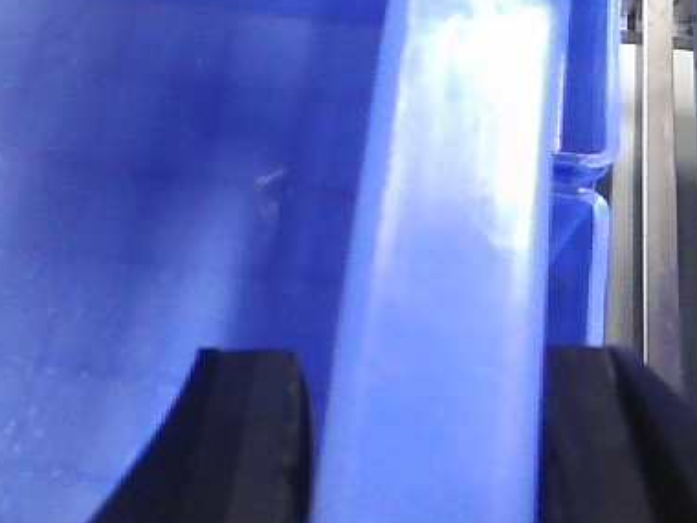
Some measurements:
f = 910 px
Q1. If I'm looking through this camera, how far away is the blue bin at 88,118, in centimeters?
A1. 29.6 centimeters

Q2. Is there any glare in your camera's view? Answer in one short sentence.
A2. Yes, there is a bright white glare on the blue surface near the top.

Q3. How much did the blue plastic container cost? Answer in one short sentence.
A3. I can't tell its price from a photo.

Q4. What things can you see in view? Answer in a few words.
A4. Blue plastic bins, dark gripper fingers, a metal rail

